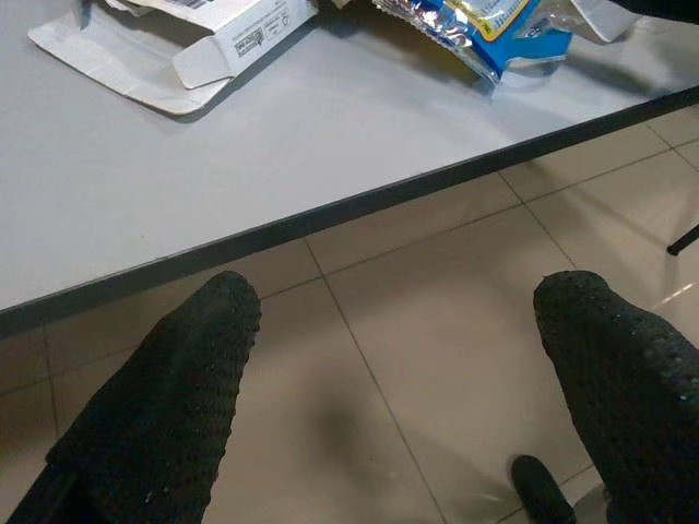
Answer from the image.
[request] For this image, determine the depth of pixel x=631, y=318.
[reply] ~7.3 cm
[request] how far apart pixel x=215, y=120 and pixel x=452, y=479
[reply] ~78.4 cm
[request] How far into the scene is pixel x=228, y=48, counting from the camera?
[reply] ~18.4 cm
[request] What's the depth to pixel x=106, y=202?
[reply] ~16.3 cm
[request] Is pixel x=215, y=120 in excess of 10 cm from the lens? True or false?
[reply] True
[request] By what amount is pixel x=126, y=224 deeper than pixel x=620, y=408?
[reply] ~9.0 cm
